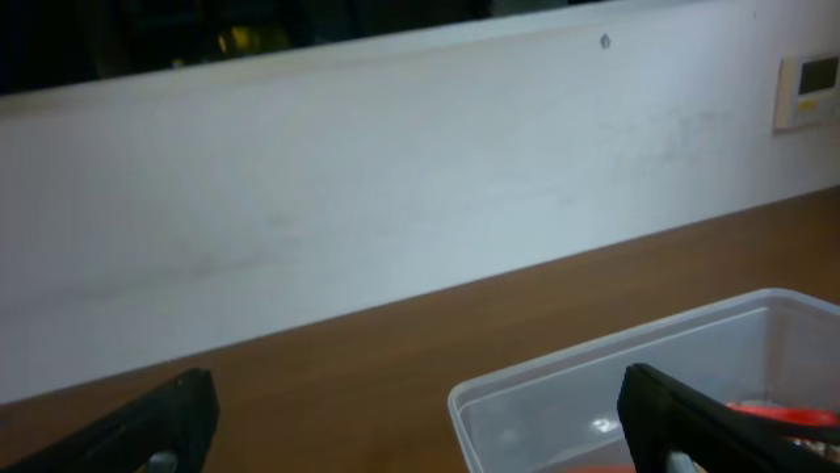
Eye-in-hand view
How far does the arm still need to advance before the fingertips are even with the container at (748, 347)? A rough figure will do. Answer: I'd say 22 centimeters.
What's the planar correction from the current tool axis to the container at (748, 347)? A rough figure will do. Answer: Move the gripper 29 centimeters to the right and 18 centimeters down.
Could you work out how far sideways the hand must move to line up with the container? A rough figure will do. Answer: Should be 29 centimeters to the right.
